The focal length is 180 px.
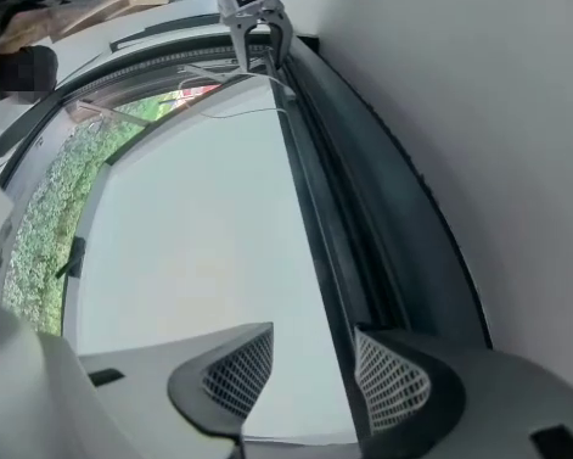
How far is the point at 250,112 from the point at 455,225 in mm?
508

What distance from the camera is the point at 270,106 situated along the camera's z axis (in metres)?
0.428

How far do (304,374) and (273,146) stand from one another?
1.284ft

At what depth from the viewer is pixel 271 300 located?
0.242 m

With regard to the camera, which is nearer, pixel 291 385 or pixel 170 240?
pixel 291 385

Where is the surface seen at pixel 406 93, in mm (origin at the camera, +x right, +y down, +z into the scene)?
(164, -197, 192)

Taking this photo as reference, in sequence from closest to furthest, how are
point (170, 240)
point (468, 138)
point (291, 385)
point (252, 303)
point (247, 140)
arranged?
point (468, 138) < point (291, 385) < point (252, 303) < point (170, 240) < point (247, 140)

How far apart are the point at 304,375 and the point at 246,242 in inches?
8.04

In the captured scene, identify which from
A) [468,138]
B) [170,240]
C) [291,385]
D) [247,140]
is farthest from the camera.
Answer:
[247,140]

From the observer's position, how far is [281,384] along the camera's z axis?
193 mm

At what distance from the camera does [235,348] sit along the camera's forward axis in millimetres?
72

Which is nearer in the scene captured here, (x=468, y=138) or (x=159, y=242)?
(x=468, y=138)

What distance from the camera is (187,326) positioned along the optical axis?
0.256 m

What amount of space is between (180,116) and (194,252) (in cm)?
48.5

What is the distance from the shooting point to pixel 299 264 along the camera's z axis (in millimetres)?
252

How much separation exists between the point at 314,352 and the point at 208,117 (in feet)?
2.042

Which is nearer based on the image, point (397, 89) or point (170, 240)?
point (397, 89)

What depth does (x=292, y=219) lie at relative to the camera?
28.4 cm

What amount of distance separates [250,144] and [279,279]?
296mm

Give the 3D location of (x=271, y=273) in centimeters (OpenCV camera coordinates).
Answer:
(-2.1, 6.2, 25.8)

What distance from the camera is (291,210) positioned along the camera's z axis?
0.291 meters

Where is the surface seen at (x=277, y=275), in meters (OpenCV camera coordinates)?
(-0.013, 0.065, 0.254)

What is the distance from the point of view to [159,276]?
0.308 m
